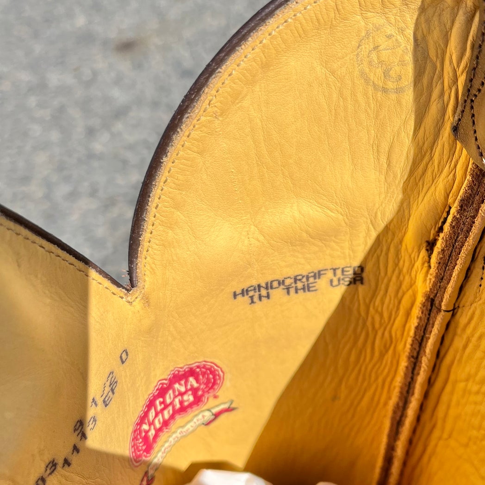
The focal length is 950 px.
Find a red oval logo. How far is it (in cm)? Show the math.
Position in the image: (172, 404)
Edge pixels: (130, 457), (213, 362)
Size in the image = √((213 - 130)² + (457 - 362)²) = 126 px
True size ≈ 4.7 cm
Depth = focal length · true size / size in the image = 950 · 4.7 / 126 = 35.4 cm
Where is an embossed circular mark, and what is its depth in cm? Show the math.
Position in the image: (385, 59)
Edge pixels: (376, 25), (394, 92)
Size in the image = √((394 - 376)² + (92 - 25)²) = 69 px
True size ≈ 2.4 cm
Depth = focal length · true size / size in the image = 950 · 2.4 / 69 = 33.0 cm
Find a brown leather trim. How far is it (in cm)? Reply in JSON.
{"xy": [431, 326], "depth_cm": 36.6}
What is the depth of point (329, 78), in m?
0.329
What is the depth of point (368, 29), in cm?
32.1
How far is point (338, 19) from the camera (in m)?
0.319
